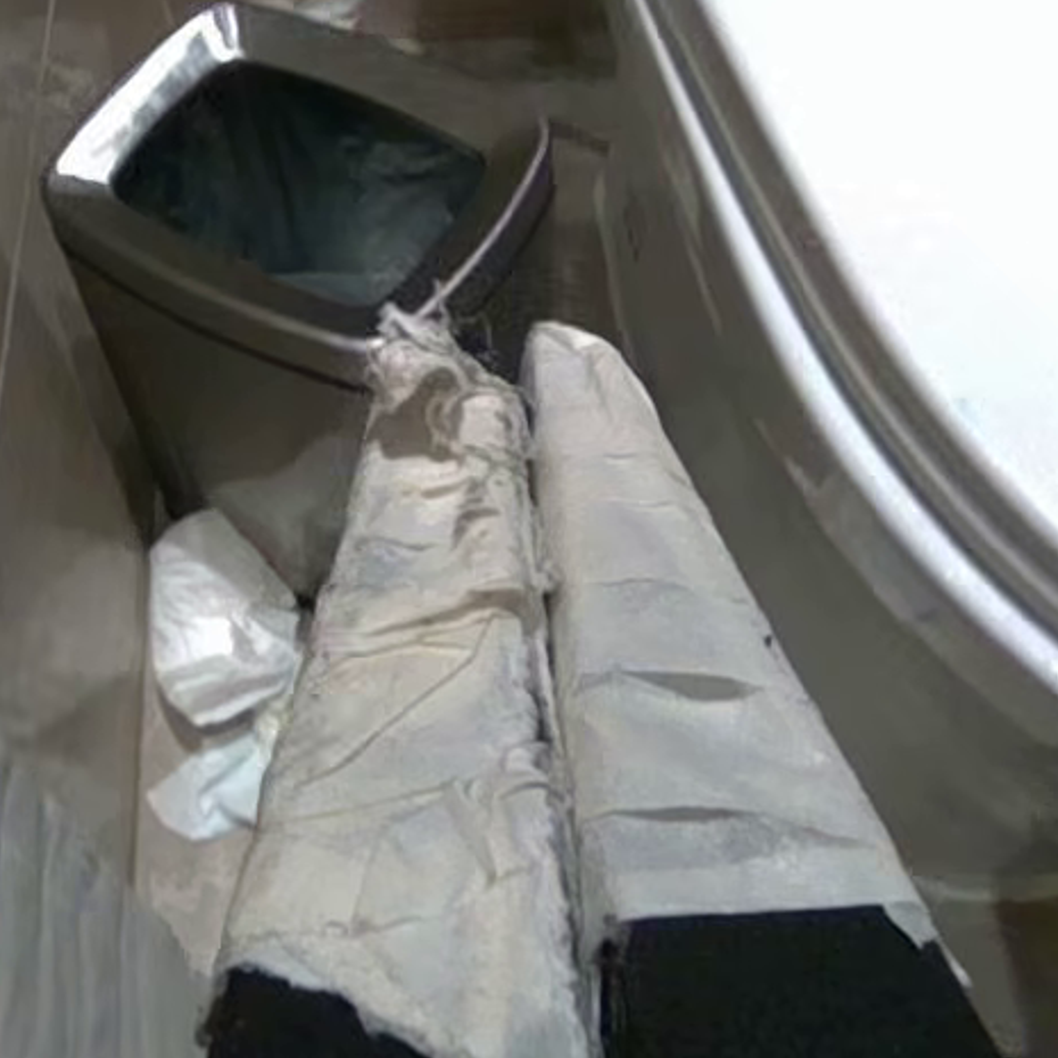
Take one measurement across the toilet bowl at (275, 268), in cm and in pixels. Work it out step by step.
Real size ≈ 25.7 cm
Edge pixels: (137, 426), (450, 71)
Size in the image = sqrt((450 - 137)^2 + (426 - 71)^2) = 473 px
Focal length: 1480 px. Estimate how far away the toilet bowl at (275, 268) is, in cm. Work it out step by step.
Depth = focal length * real size / size in the image = 1480 * 25.7 / 473 = 80.4 cm
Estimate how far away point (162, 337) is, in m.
0.737
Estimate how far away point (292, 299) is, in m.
0.680
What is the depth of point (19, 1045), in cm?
35.8
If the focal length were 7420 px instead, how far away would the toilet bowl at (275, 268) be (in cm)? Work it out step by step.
Depth = focal length * real size / size in the image = 7420 * 25.7 / 473 = 403.2 cm
